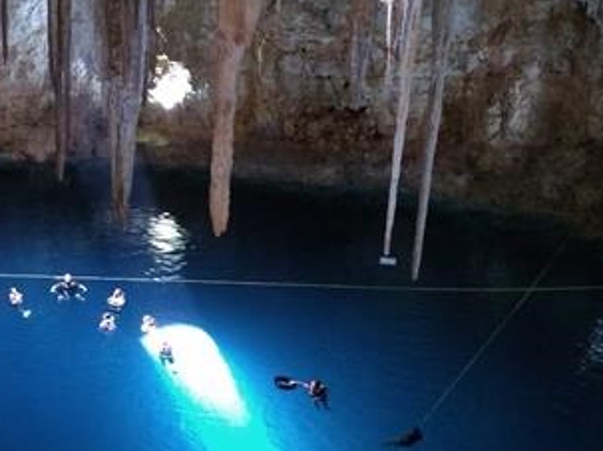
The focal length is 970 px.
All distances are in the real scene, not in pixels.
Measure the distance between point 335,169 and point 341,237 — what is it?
1.96 meters

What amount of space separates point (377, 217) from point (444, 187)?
1.23 meters

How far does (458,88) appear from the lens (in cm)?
1539

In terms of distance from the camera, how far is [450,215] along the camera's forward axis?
1510cm

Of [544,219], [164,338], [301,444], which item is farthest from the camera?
[544,219]

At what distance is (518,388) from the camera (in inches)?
421

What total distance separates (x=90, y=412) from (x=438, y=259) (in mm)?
5898

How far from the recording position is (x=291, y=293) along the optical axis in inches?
499

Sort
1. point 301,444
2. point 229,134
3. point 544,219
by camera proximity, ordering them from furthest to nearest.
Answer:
point 544,219, point 301,444, point 229,134

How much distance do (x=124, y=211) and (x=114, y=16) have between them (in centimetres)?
137

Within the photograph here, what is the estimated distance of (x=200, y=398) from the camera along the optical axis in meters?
9.99

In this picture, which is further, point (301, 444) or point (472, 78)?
point (472, 78)

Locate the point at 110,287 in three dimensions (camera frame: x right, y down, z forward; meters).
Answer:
(-2.47, 0.80, 12.38)

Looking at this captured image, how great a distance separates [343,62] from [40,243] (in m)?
5.48

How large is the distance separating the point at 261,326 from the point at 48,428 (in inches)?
127

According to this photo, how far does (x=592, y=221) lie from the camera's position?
565 inches

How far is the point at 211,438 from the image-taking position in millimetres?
9286

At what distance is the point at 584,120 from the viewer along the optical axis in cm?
1475

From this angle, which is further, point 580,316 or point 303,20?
point 303,20

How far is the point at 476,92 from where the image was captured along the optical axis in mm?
15335

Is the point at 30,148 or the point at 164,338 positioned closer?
the point at 164,338

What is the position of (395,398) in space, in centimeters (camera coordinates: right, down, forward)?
(96, 180, 1033)

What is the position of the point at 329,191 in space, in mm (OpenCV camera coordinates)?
(433, -546, 15861)
